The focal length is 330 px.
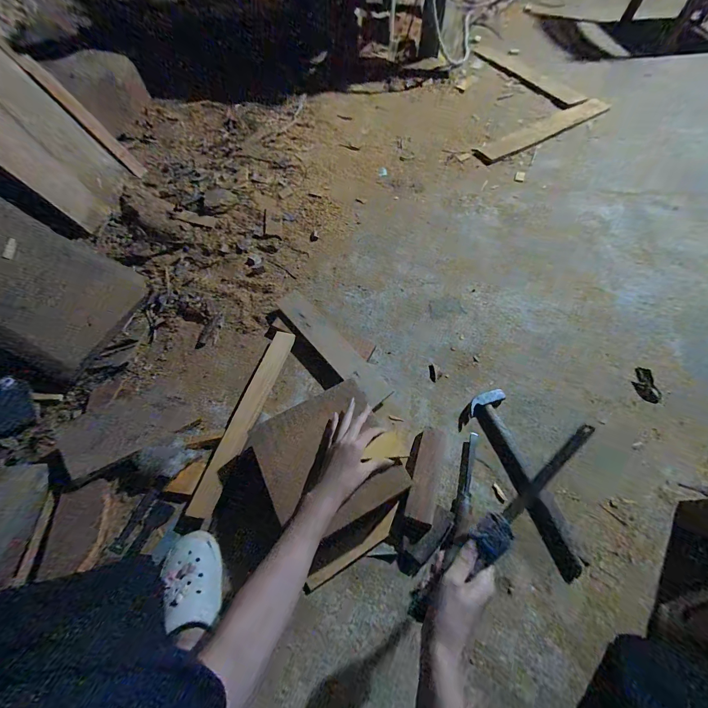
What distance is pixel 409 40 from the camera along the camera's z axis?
1.50 meters

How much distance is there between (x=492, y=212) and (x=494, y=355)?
53.0cm

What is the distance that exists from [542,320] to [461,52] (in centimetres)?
157.2

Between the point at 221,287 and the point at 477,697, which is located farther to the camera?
the point at 221,287

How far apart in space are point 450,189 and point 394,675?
124.0 cm

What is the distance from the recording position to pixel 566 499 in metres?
0.62

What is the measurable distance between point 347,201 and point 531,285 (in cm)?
62.9

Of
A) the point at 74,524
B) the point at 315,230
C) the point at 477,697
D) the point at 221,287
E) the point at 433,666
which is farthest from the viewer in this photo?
the point at 315,230

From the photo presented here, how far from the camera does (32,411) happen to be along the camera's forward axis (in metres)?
0.70

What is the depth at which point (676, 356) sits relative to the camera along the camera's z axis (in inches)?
30.33

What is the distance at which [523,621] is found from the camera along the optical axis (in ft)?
1.78

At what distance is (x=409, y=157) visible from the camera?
1.20 m

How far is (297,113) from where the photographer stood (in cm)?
138.2

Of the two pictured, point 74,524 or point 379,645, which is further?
point 74,524

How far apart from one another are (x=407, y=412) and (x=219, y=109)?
5.163ft

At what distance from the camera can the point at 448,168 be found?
45.79 inches

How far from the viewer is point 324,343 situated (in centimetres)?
79.4

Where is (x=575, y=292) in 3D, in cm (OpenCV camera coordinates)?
(58.8, -16.3, 87.1)

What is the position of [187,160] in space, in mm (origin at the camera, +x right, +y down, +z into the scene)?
(-626, -727, 1235)

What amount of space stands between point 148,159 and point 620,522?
177.2 cm

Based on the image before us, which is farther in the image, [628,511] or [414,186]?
[414,186]

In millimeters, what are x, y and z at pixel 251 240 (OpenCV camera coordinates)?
(-312, -346, 1000)

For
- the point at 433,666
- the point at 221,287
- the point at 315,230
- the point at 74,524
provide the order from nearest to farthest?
1. the point at 433,666
2. the point at 74,524
3. the point at 221,287
4. the point at 315,230
